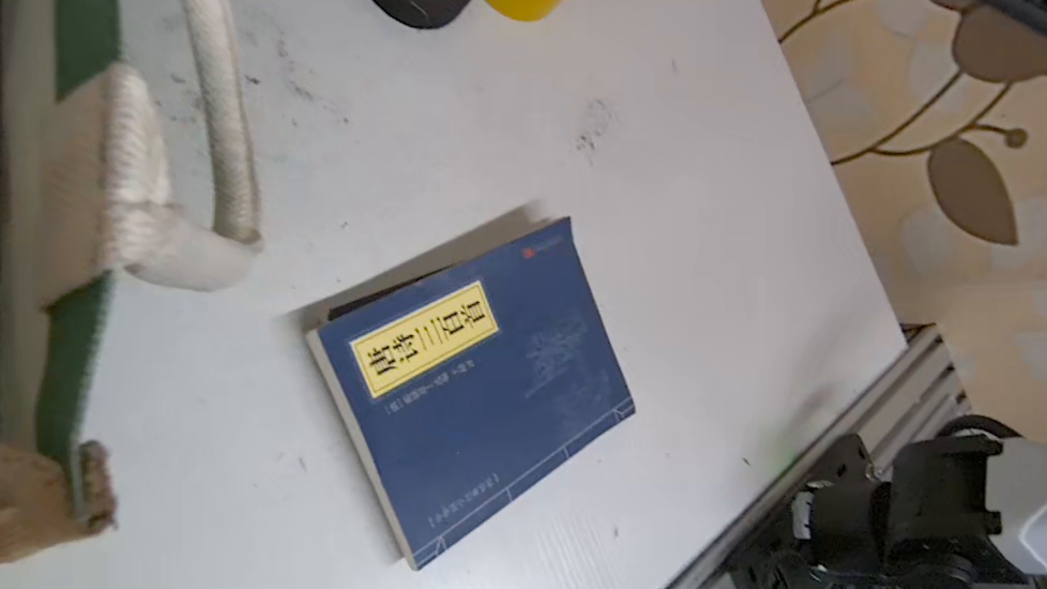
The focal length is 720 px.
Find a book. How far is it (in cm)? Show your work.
Pixel: (473, 375)
Edge pixels: (435, 272), (524, 492)
Size in pixels = √((524 - 435)² + (492 - 272)²) = 237 px
Physical size ≈ 12.6 cm
Depth = focal length · physical size / size in pixels = 720 · 12.6 / 237 = 38.3 cm
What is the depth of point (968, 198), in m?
0.677
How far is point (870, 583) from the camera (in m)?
0.525
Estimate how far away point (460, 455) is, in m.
0.389
